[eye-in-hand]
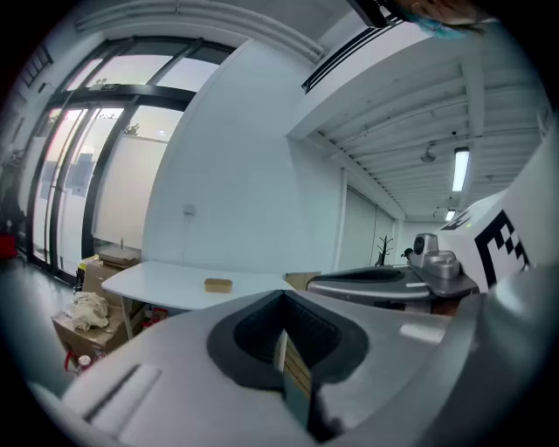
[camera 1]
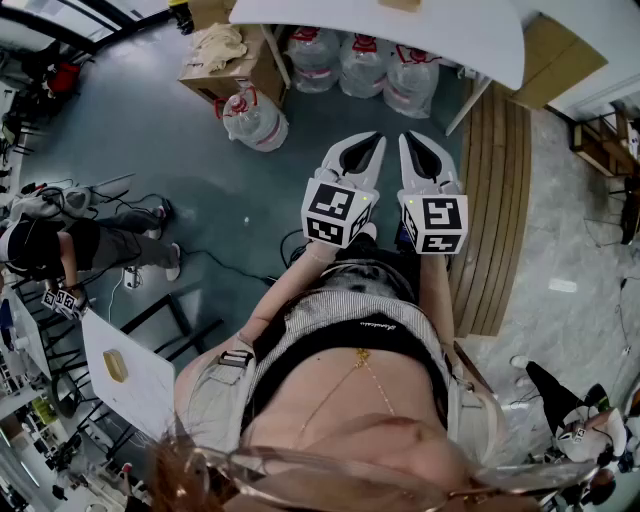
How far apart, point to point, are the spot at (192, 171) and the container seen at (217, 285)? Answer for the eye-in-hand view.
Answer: approximately 96.2 centimetres
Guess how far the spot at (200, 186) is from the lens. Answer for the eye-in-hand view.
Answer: approximately 101.2 centimetres
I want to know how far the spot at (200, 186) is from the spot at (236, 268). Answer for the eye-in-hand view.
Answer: approximately 81.2 centimetres
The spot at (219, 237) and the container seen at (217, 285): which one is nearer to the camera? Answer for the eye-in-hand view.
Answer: the container seen at (217, 285)
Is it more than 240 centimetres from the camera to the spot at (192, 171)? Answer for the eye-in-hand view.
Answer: no
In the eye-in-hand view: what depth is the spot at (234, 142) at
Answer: approximately 113.0 centimetres
